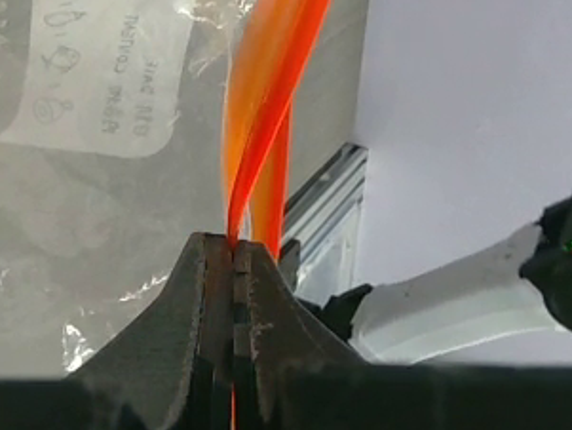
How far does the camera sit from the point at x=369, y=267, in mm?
1044 millimetres
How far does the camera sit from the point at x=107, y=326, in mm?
516 millimetres
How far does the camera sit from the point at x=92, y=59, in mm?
412 millimetres
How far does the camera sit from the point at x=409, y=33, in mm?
856 millimetres
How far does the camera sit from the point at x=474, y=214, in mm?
932 millimetres
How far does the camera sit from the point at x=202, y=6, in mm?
492 millimetres
